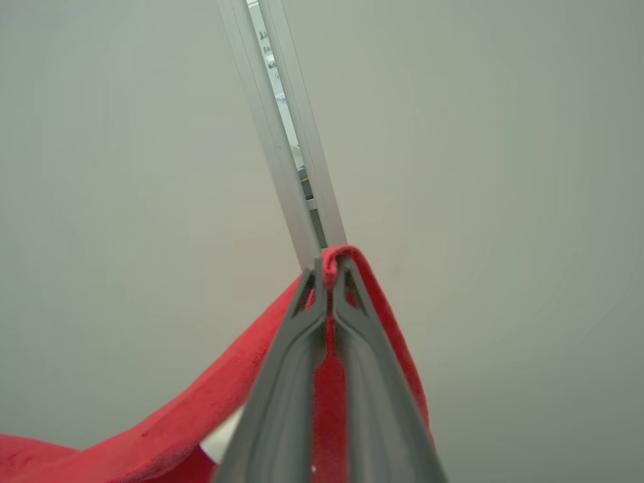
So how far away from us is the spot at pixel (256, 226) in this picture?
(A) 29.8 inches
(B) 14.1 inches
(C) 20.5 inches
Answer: C
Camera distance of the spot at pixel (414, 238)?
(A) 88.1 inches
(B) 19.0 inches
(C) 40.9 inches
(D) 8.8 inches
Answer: B
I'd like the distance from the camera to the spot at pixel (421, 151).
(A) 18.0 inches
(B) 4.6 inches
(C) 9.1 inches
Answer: A
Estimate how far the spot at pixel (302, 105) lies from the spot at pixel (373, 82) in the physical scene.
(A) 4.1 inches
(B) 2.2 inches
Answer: A
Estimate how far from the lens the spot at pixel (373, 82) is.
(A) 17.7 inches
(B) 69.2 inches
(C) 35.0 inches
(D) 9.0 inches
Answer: A
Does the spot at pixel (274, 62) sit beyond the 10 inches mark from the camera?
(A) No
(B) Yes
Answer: B
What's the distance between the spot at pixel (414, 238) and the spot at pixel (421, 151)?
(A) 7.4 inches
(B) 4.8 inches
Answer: B
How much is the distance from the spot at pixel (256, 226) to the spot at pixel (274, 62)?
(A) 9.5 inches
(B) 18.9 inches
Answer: A
